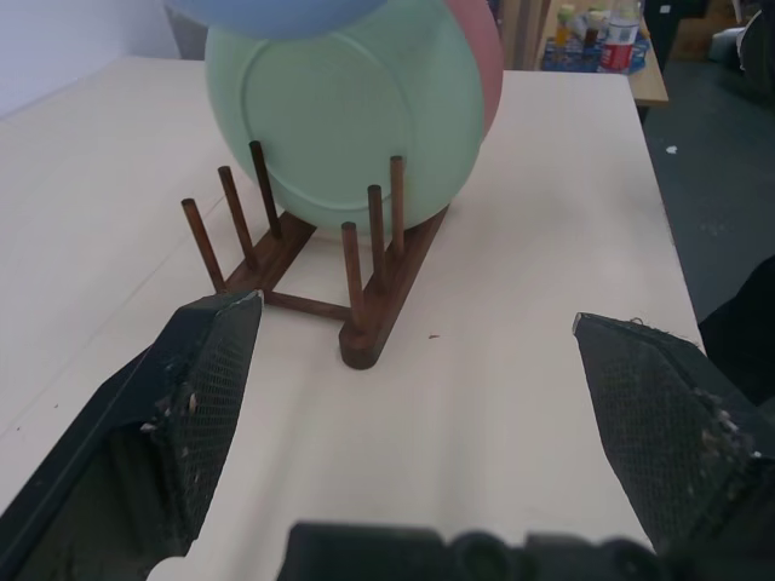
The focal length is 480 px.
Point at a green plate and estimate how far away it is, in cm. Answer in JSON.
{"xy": [365, 93], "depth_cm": 25.5}
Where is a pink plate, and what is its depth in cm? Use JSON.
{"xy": [477, 18], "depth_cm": 26.3}
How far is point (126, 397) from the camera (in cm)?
6.3
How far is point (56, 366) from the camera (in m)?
0.28
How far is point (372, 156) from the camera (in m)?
0.28
